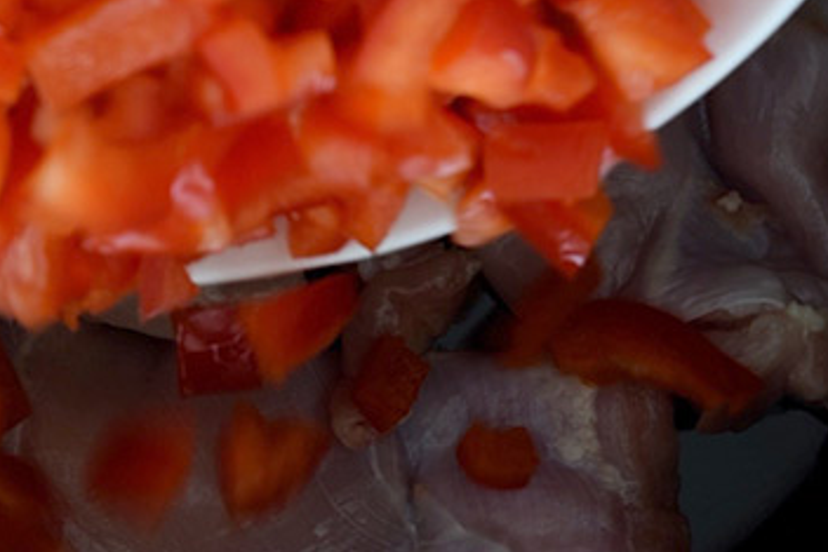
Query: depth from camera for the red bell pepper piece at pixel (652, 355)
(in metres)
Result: roughly 0.461 meters
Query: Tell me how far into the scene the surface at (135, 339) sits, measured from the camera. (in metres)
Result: roughly 0.473 meters
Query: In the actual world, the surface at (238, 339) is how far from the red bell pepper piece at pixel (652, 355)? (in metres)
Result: roughly 0.078 meters
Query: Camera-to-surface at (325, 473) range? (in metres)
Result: roughly 0.466 meters
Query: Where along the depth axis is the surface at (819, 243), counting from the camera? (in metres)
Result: roughly 0.466 meters
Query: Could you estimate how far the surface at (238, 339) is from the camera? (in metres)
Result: roughly 0.446 meters
